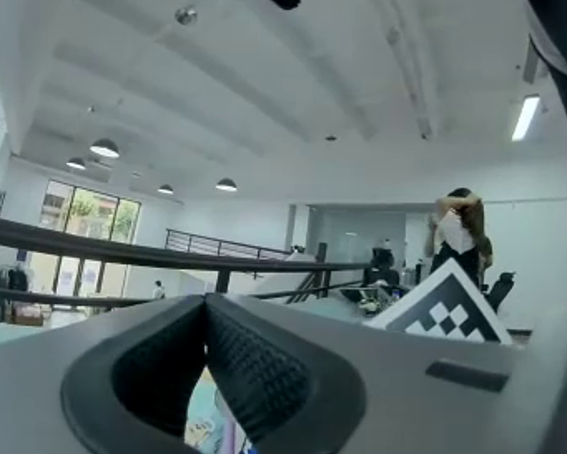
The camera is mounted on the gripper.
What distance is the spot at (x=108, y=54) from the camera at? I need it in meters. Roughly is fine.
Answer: The estimated depth of the spot at (x=108, y=54) from the camera is 2.71m.
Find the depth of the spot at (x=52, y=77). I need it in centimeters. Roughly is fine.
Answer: The estimated depth of the spot at (x=52, y=77) from the camera is 284cm.
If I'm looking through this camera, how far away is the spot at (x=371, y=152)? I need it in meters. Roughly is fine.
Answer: The z-distance from the camera to the spot at (x=371, y=152) is 5.45m.
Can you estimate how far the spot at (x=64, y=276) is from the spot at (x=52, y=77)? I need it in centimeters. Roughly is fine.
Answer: distance from the spot at (x=52, y=77) to the spot at (x=64, y=276) is roughly 611cm
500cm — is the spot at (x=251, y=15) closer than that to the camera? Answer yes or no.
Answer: yes
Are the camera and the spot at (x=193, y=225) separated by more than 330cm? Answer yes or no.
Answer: yes
